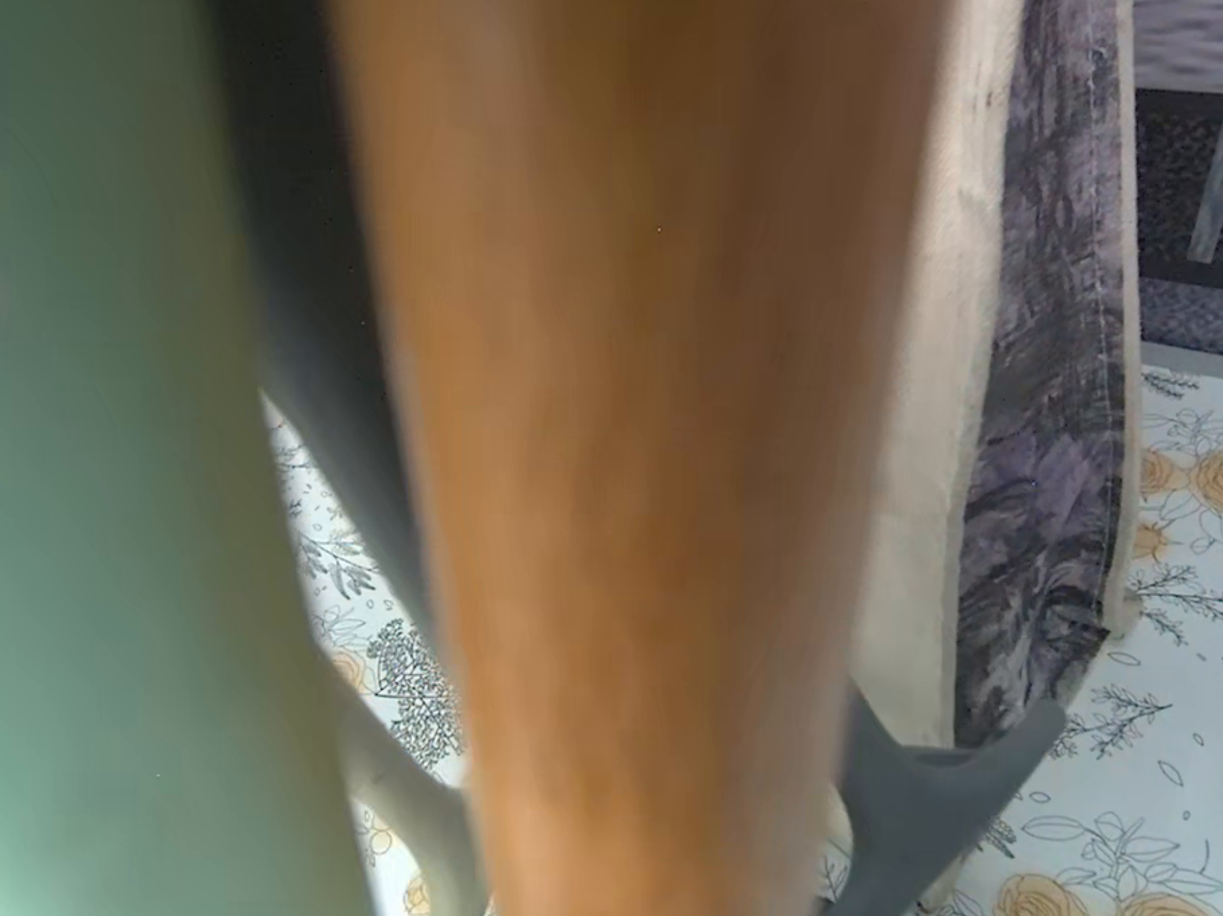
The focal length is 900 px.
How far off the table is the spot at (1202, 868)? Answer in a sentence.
Its height is 0.0 inches.
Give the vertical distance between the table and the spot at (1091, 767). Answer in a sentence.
Its height is 0.0 inches.
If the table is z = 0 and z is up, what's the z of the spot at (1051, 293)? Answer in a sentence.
Its height is 5.6 inches.
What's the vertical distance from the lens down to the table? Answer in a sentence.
The camera is at 13.8 inches.
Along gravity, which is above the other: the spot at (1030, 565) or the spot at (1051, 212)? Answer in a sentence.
It's the spot at (1051, 212).
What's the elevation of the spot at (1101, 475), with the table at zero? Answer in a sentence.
Its height is 2.8 inches.
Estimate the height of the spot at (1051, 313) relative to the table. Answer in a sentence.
It's 5.3 inches up.
